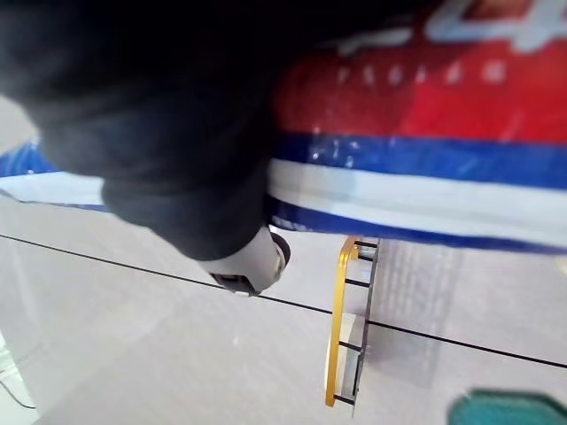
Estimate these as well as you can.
Is point column 131, row 289 set back farther from the camera than the tube seen at column 425, row 169?
yes
What's the z-distance of point column 216, row 266 from the camera? No need to be exact. Reply in plain English.
Maybe 9 centimetres.
How much larger is the depth of point column 438, row 357 than that of point column 32, row 196? No need to be exact. Reply in plain English.
by 28 centimetres
Is point column 275, row 217 nearer the camera than point column 285, row 390, or is it the reverse? Reply in plain English.
Point column 275, row 217, it seems.
If I'm looking through this camera, how far away is point column 208, row 261? No need to be exact. Reply in plain English.
Somewhere near 9 centimetres.
